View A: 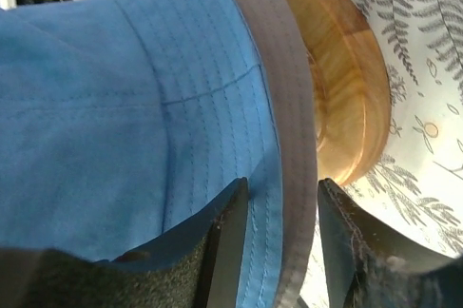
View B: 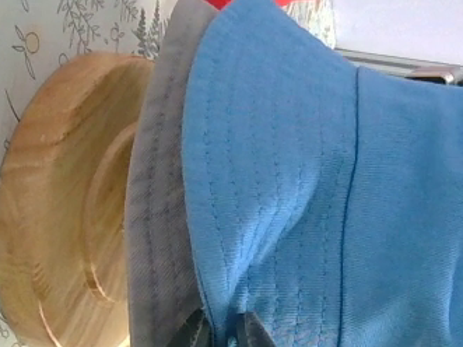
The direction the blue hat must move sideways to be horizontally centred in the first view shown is right.
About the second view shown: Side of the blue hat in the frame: right.
